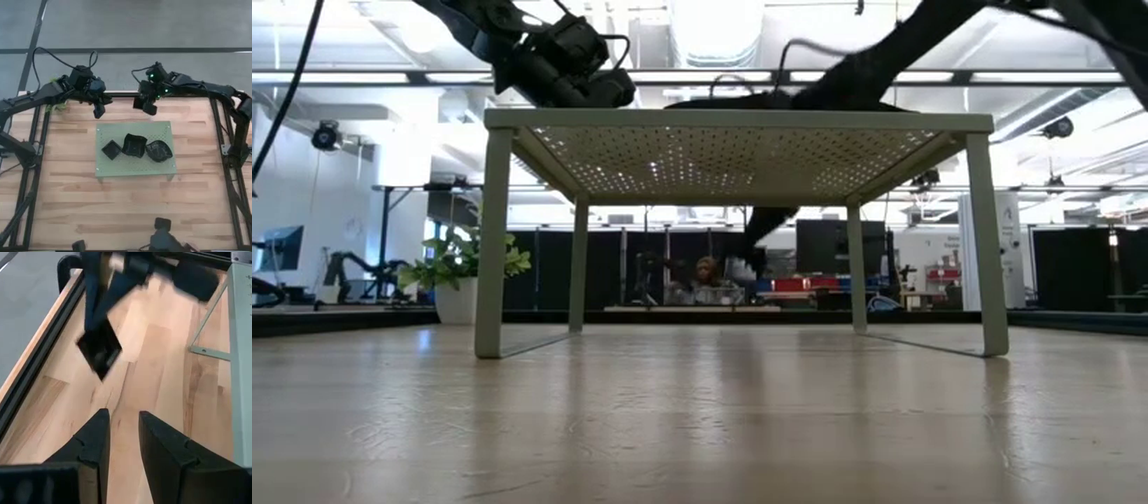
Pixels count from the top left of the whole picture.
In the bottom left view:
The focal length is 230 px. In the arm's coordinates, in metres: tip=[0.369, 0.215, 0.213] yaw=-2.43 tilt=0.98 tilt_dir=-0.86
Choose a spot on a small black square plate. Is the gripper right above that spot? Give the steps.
Small black square plate: pixel (99, 350)
Going straight down, the gripper lands at: (115, 494)
Gap right in the picture ~ -0.018 m
Gap up in the picture ~ 0.132 m
Picture right, in the arm's axes = (cos(yaw), sin(yaw)) = (cos(-2.43), sin(-2.43)) = (-0.757, -0.653)
Picture up, in the arm's axes = (-sin(yaw), cos(yaw)) = (0.653, -0.757)
Move = gap right * picture right + gap up * picture up = -0.018 * (-0.757, -0.653) + 0.132 * (0.653, -0.757) = (0.100, -0.088) m
Goal = tip + move = (0.369, 0.215) + (0.100, -0.088) = (0.469, 0.127) m
Length of the move = sqrt(0.100**2 + (-0.088)**2) = 0.133 m
Lined up (within 0.02 m)? 0.133 >= 0.02, so no
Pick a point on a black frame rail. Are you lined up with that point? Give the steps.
Black frame rail: pixel (24, 383)
Going straight down, the gripper lands at: (115, 494)
Gap right in the picture ~ -0.127 m
Gap up in the picture ~ 0.136 m
Picture right, in the arm's axes = (cos(yaw), sin(yaw)) = (cos(-2.43), sin(-2.43)) = (-0.757, -0.653)
Picture up, in the arm's axes = (-sin(yaw), cos(yaw)) = (0.653, -0.757)
Move = gap right * picture right + gap up * picture up = -0.127 * (-0.757, -0.653) + 0.136 * (0.653, -0.757) = (0.185, -0.020) m
Goal = tip + move = (0.369, 0.215) + (0.185, -0.020) = (0.554, 0.195) m
Length of the move = sqrt(0.185**2 + (-0.020)**2) = 0.186 m
Lined up (within 0.02 m)? 0.186 >= 0.02, so no
